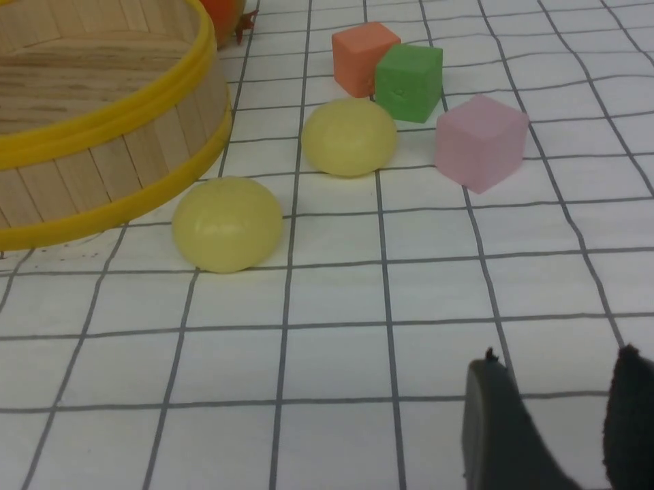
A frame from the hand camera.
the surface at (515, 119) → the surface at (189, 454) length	22.8 centimeters
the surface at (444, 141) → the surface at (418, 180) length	2.6 centimeters
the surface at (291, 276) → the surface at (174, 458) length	10.4 centimeters
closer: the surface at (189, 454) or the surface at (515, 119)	The surface at (189, 454)
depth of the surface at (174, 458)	23.9 centimeters
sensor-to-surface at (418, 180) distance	35.2 centimeters
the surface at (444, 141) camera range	34.1 centimeters
